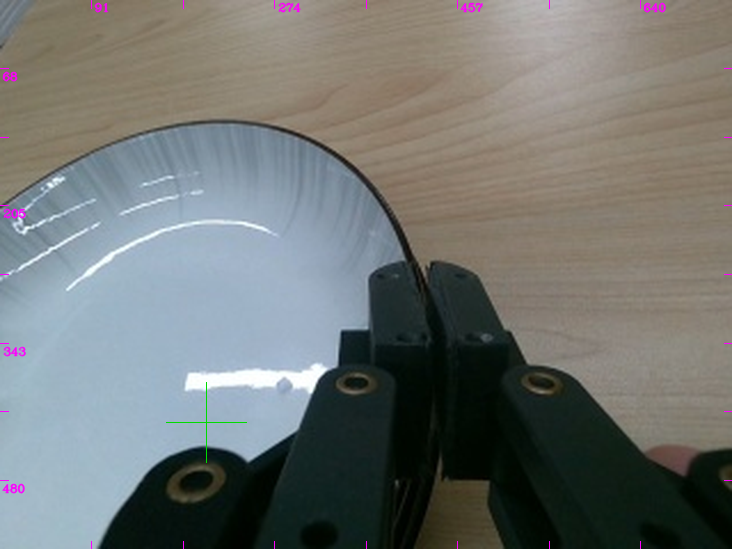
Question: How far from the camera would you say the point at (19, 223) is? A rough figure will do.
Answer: Roughly 18 cm

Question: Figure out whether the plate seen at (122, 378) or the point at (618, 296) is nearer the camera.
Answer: The point at (618, 296)

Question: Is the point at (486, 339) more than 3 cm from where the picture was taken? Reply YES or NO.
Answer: YES

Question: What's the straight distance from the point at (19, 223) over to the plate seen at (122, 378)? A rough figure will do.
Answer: Roughly 7 cm

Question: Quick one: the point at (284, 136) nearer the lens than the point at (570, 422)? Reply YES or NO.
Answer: NO

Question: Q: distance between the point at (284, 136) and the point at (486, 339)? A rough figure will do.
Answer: Roughly 10 cm

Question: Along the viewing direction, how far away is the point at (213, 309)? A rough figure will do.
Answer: Roughly 17 cm

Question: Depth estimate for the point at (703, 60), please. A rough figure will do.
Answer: Roughly 18 cm

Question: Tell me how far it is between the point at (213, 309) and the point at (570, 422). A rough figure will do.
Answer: Roughly 14 cm

